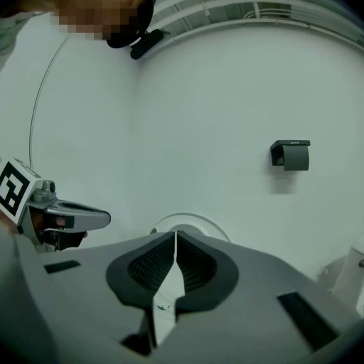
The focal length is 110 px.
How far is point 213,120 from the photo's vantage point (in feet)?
1.90

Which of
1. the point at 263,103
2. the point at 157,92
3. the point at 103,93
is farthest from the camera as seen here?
the point at 157,92

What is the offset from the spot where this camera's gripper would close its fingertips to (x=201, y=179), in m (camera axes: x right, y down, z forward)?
(0.124, -0.065, 0.511)

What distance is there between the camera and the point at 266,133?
0.46 meters

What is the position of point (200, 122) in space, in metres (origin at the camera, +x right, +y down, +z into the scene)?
(0.115, -0.372, 0.618)

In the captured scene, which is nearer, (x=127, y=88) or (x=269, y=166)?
(x=269, y=166)

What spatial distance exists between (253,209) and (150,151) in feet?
2.54

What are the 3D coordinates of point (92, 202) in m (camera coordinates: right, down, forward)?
(-0.613, 0.143, 0.605)

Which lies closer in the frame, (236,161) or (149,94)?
(236,161)

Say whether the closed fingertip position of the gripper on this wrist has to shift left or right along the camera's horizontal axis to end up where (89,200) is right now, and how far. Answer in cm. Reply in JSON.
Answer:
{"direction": "left", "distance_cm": 61.3}

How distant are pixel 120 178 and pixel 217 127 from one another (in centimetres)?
81.9

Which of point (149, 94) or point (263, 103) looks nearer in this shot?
point (263, 103)

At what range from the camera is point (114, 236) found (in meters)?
0.74

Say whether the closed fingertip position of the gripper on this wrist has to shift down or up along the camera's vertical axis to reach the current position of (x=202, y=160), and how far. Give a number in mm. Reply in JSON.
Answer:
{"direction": "up", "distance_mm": 177}

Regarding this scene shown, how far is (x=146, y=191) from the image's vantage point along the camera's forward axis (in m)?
0.80

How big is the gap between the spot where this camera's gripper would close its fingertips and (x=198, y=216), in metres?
0.24

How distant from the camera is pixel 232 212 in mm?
540

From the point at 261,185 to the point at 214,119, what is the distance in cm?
45.4

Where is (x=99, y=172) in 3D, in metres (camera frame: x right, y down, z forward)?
(-0.595, -0.067, 0.653)

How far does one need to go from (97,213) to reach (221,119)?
0.69 m

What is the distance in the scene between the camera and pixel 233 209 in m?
0.54

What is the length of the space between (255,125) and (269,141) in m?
0.11

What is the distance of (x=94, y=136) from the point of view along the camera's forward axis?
0.60 m

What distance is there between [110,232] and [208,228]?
2.610ft

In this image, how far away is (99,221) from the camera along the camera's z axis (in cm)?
12.6

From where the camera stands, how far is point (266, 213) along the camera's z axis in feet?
1.52

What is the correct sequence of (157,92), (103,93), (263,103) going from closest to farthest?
(263,103)
(103,93)
(157,92)
